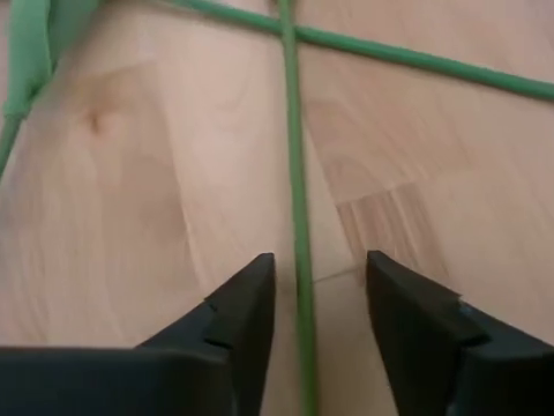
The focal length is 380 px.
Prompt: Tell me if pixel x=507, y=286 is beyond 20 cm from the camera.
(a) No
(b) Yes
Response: a

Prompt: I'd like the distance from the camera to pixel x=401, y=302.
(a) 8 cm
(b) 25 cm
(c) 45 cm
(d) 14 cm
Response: a

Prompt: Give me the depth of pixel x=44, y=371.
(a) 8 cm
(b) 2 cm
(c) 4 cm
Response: c

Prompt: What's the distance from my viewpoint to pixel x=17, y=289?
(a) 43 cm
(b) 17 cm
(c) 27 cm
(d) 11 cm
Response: d

